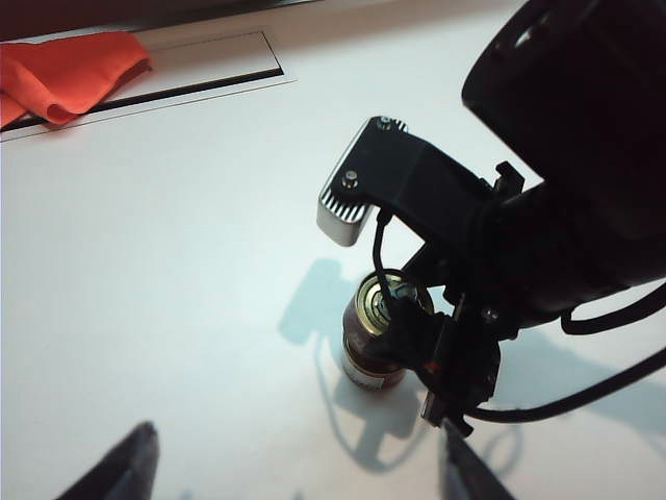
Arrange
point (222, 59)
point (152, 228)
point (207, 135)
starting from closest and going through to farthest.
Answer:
1. point (152, 228)
2. point (207, 135)
3. point (222, 59)

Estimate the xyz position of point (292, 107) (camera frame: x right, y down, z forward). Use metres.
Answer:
(-0.055, -0.163, 0.536)

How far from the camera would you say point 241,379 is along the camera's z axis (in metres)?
0.361

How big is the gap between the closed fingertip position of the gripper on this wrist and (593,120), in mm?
124

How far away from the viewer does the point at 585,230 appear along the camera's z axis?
0.588ft

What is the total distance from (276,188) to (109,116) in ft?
0.689

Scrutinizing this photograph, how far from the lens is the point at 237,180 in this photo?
1.552 feet

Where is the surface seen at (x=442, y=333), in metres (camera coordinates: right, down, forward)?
(0.048, 0.040, 0.227)

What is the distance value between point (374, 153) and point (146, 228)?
288 millimetres

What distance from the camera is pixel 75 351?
369mm

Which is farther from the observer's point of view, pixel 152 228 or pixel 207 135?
pixel 207 135

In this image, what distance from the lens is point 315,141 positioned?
50.8 cm

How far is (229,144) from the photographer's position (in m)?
0.500

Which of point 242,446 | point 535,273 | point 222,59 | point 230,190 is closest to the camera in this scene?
point 535,273

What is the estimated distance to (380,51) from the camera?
23.67 inches

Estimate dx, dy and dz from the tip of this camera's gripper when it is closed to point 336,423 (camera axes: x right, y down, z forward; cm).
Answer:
(0.5, 8.8, 25.1)

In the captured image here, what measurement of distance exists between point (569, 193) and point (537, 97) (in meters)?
0.042

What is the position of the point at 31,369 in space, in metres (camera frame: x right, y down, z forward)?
(-0.235, 0.089, 0.360)

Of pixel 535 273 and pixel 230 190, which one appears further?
pixel 230 190

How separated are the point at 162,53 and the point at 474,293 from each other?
1.713 feet

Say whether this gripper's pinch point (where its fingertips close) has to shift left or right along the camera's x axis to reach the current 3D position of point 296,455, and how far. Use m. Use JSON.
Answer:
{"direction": "left", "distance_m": 0.023}

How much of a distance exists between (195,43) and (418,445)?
1.744 ft

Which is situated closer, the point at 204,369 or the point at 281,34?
the point at 204,369

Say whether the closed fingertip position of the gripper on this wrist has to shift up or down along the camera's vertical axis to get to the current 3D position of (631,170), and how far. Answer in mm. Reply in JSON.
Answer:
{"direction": "up", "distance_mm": 63}

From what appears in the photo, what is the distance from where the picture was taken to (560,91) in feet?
0.465

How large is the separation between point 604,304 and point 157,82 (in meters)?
0.521

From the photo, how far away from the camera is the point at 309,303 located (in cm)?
39.9
